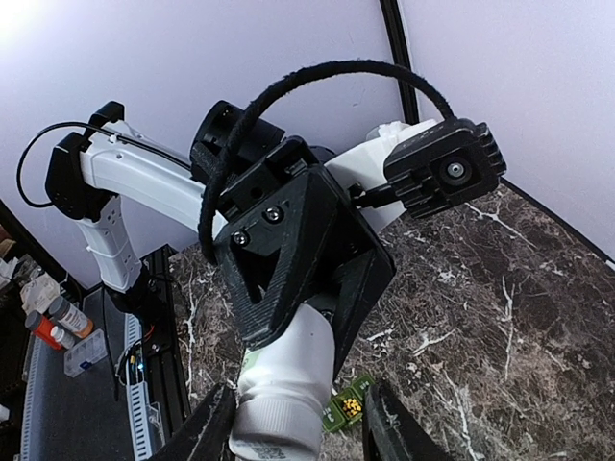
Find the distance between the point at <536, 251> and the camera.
17.6 in.
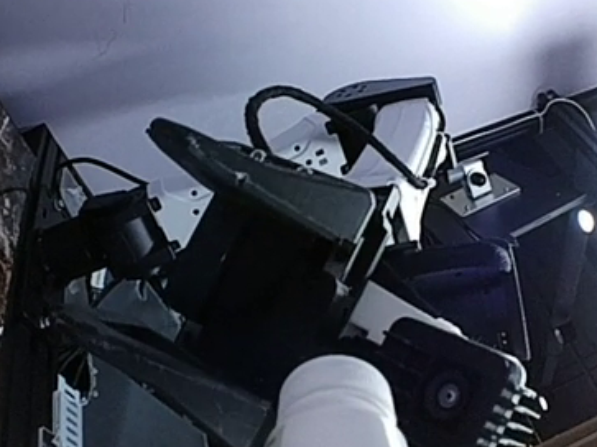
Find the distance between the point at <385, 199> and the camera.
13.7 in.
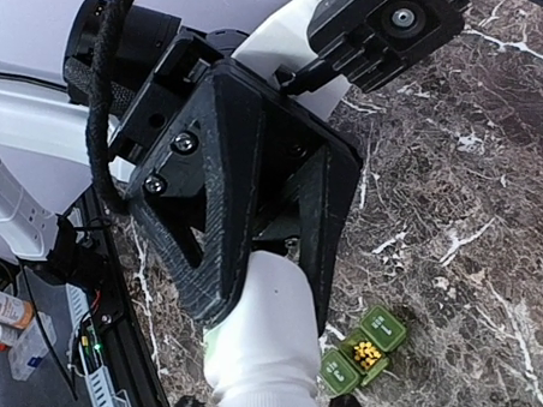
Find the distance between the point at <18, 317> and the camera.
24.6 in.
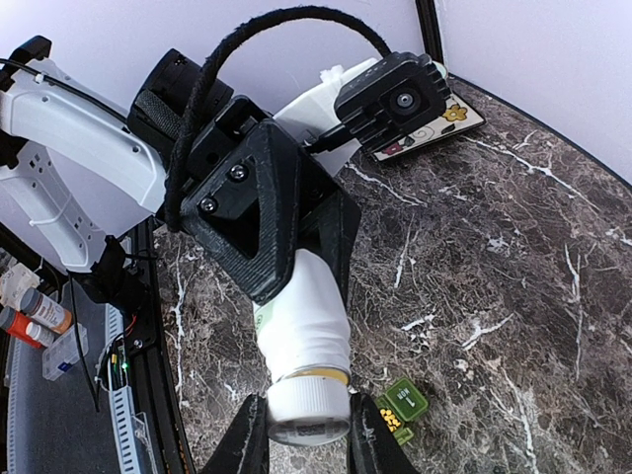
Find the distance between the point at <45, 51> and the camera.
8.3 in.
